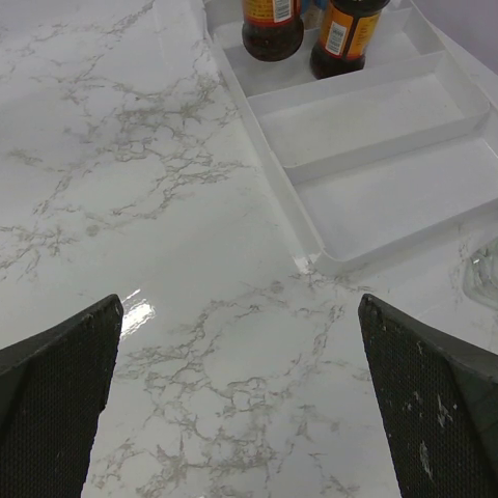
Distance the end effector must still advance to come level with the yellow-capped sauce bottle near (351, 20)? (in m)
=> 0.368 metres
What is the distance that the fingertips are from the white tray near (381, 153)? (in m)
=> 0.358 metres
Is the gripper more to the left than the yellow-capped sauce bottle near (351, 20) is? Yes or no?
=> Yes
